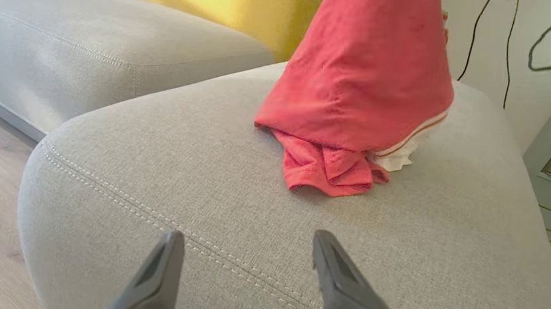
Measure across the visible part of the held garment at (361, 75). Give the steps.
Real size ≈ 14.4 cm
Endpoints: (301, 42), (441, 121)
Apparent size = √((441 − 301)² + (121 − 42)²) = 161 px
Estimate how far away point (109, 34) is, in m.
0.644
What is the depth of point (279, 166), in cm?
29.7
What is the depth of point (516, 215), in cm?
32.3
